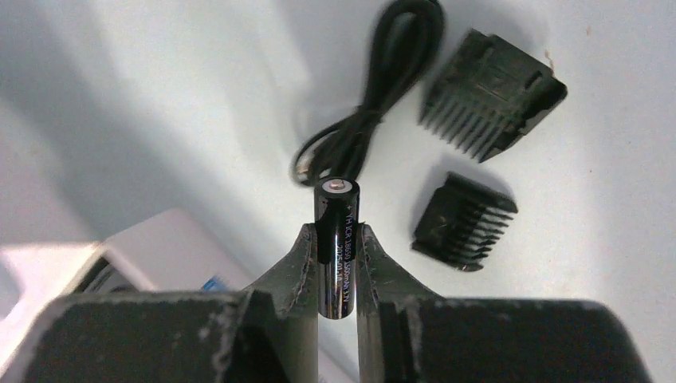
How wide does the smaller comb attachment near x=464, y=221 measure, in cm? 5 cm
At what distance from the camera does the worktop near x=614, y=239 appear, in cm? 18 cm
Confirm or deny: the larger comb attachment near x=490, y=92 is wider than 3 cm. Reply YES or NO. YES
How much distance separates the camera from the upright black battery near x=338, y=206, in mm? 121 mm
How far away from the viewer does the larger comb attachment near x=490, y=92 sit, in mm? 158 mm
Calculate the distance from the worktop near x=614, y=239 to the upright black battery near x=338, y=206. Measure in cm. 16 cm
